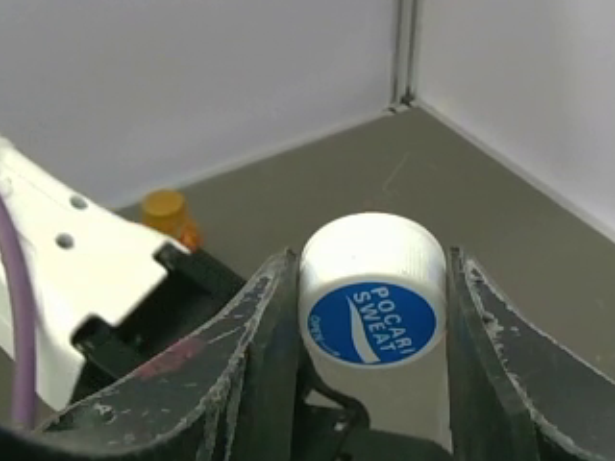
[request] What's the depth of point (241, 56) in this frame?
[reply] 97.0 centimetres
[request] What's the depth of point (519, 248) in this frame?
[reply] 84.5 centimetres
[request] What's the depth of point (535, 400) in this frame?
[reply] 7.9 centimetres
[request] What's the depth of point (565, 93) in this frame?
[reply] 87.6 centimetres
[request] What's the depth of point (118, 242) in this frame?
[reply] 30.2 centimetres
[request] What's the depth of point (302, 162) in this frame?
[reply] 98.0 centimetres
